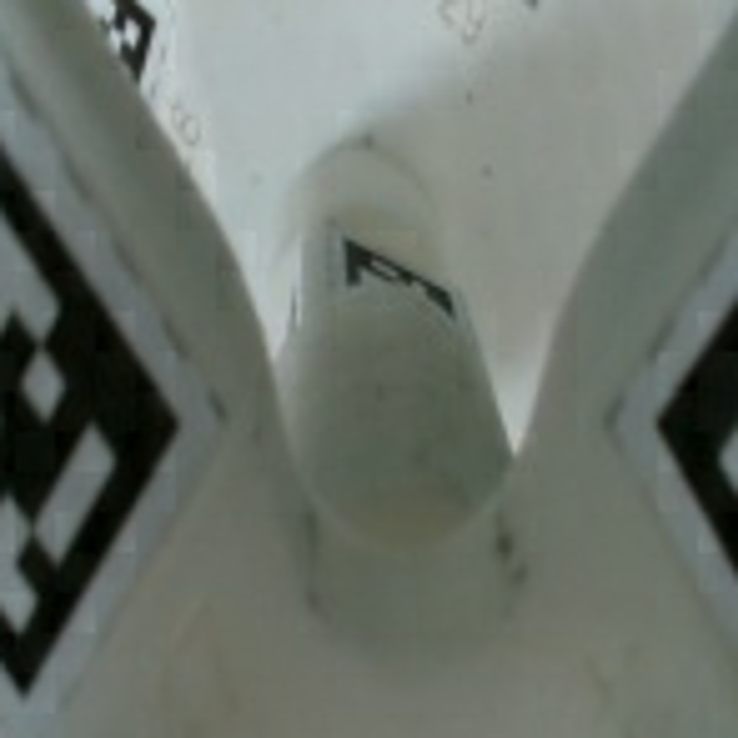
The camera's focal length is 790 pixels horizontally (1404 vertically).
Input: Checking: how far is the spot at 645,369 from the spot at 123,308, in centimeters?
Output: 3.9 centimeters
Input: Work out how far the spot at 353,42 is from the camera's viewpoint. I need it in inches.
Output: 6.5 inches
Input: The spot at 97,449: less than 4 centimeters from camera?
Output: no
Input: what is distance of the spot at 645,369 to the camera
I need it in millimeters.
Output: 60 millimeters
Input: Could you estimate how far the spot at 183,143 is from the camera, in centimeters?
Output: 16.8 centimeters
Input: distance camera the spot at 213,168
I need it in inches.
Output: 6.7 inches
